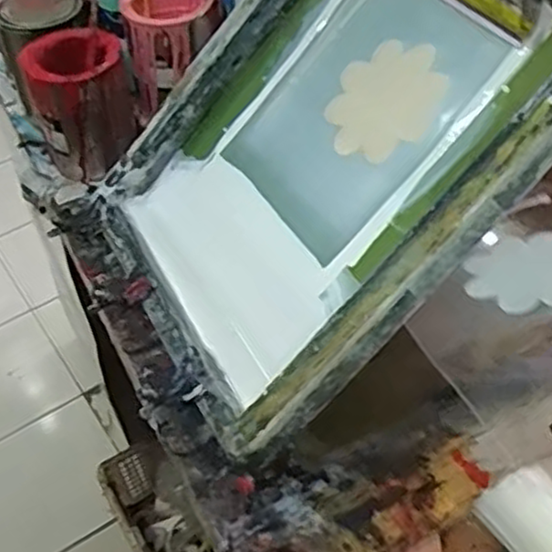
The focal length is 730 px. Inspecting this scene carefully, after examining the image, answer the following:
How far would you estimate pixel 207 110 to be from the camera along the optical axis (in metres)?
0.758

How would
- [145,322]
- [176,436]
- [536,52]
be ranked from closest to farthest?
[536,52]
[176,436]
[145,322]

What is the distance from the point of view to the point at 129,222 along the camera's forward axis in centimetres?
74.2

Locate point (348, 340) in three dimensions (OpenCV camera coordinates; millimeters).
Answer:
(53, 48, 545)

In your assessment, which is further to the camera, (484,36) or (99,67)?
(99,67)

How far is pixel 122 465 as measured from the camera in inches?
54.03

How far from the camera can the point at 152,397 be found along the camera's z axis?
0.601m

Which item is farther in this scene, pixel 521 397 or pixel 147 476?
pixel 147 476

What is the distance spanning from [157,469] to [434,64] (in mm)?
1011

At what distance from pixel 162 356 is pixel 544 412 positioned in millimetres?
352

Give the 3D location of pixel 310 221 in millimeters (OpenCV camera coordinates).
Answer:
(31, -48, 646)

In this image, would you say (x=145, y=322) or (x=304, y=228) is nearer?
(x=304, y=228)

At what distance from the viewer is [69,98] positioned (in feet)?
2.648

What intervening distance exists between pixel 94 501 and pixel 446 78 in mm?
1206

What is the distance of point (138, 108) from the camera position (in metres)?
0.941

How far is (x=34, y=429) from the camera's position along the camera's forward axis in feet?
5.221

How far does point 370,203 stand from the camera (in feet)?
2.006

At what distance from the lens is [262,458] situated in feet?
1.942

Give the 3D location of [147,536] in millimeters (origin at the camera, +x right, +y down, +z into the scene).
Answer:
(-243, 490, 1388)

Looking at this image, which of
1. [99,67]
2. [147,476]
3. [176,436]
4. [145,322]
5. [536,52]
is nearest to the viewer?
[536,52]

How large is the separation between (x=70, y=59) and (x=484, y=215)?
554mm

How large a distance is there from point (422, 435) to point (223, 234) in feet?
1.054

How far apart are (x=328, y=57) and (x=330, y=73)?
0.069 feet
